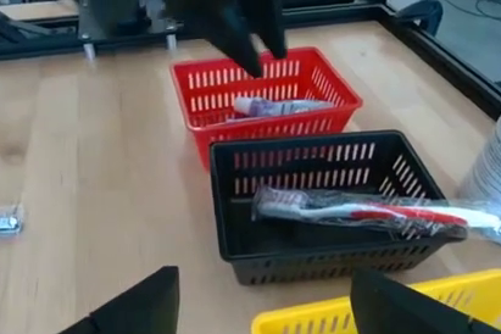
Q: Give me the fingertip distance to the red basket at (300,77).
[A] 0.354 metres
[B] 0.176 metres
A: A
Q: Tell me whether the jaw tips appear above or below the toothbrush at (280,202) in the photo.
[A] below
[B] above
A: A
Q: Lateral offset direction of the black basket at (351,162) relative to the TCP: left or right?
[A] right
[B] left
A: A
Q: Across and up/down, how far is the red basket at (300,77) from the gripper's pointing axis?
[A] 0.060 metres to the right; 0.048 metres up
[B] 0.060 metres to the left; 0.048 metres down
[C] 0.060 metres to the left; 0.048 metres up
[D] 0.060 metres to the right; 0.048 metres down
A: A
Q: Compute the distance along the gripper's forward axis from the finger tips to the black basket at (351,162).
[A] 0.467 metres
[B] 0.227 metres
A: B
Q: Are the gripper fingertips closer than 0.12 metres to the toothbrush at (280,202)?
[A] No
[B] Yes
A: A
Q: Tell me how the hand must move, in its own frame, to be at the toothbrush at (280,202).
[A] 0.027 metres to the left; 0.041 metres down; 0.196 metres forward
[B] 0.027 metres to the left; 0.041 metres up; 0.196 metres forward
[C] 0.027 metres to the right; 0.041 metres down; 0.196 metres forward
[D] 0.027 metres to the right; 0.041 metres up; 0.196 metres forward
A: C
